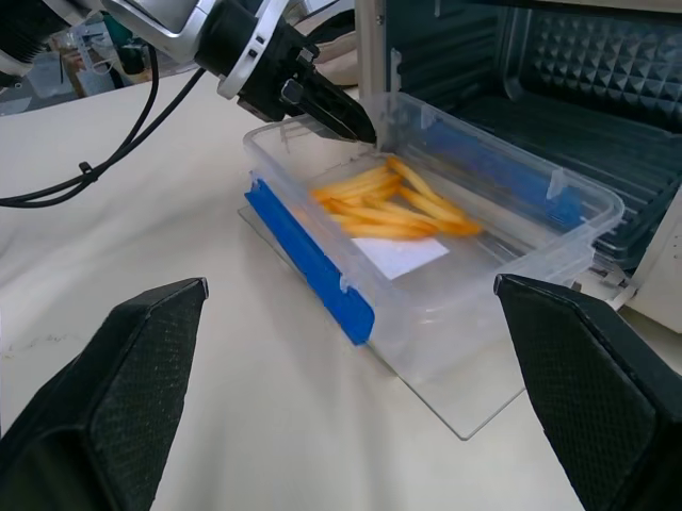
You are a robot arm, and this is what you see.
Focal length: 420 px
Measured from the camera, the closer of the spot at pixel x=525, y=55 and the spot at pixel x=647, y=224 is the spot at pixel x=647, y=224.
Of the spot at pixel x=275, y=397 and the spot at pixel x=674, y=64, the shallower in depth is the spot at pixel x=275, y=397.
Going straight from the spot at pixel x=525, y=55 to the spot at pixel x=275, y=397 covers 0.425 m.
